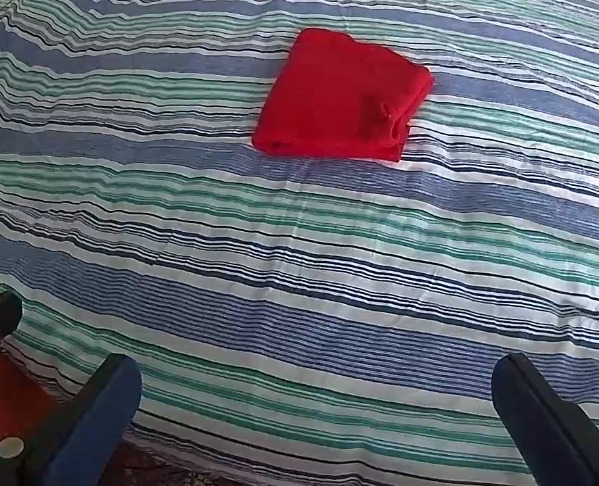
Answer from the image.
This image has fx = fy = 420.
- In this image, which is closer: the red cloth at 342,104 or the surface at 407,478?
- the surface at 407,478
- How distant is the surface at 407,478 from the red cloth at 342,104?
- 43.8 cm
- Estimate depth: the surface at 304,432.
- 31.6 cm
- What's the 3D distance the surface at 132,484 to the surface at 304,432?
- 61.6 cm
- Check: the surface at 515,100 nearer than 27 cm to camera? Return a boolean.
- false
- distance from camera to the surface at 237,84?
- 59.2 cm
- Work out how far the surface at 417,239 is from the camera's viewpoint.
- 41.7 cm
